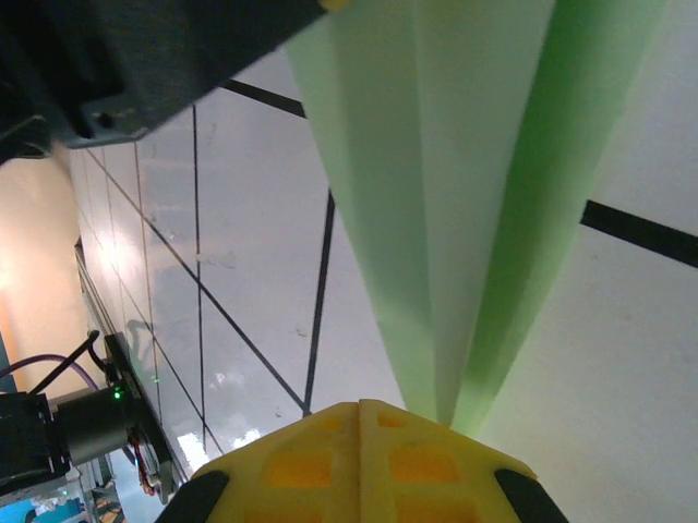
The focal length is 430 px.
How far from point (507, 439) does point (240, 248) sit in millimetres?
121

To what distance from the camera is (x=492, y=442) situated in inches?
3.61

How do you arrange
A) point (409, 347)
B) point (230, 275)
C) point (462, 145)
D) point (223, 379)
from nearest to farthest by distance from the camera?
point (462, 145)
point (409, 347)
point (230, 275)
point (223, 379)

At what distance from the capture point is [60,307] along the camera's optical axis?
661 mm

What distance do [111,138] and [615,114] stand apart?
0.269 feet

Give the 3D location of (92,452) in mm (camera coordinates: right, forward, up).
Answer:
(-241, 400, -175)

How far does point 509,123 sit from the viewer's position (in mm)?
73

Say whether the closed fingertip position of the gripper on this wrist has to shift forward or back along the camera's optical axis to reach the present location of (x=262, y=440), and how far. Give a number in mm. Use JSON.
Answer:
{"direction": "back", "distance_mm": 20}

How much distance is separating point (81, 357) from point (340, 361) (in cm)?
49.4

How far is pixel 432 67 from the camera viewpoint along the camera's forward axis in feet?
0.270

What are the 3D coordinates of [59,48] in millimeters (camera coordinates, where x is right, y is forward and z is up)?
(-47, 70, 36)

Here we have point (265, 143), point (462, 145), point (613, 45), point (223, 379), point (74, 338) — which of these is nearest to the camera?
point (613, 45)

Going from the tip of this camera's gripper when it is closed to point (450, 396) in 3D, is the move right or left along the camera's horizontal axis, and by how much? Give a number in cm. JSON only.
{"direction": "right", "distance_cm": 2.1}

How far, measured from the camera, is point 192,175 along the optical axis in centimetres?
19.9

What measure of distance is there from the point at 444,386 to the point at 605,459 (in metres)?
0.035

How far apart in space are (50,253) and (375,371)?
0.669m

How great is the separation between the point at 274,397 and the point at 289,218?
79 mm

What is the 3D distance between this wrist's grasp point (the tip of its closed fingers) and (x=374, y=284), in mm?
35

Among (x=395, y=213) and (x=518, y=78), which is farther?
(x=395, y=213)

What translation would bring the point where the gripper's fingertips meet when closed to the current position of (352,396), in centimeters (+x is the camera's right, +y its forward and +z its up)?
(-0.1, 3.7, -0.5)

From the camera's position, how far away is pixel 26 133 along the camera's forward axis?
0.264ft

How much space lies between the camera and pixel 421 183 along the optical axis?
9.1 centimetres

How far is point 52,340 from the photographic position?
0.675 metres

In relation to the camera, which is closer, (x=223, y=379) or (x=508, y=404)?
(x=508, y=404)

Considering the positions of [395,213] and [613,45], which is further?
[395,213]

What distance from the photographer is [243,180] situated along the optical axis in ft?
0.519

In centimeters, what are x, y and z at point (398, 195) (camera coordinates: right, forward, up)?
(1.1, 9.8, 1.6)
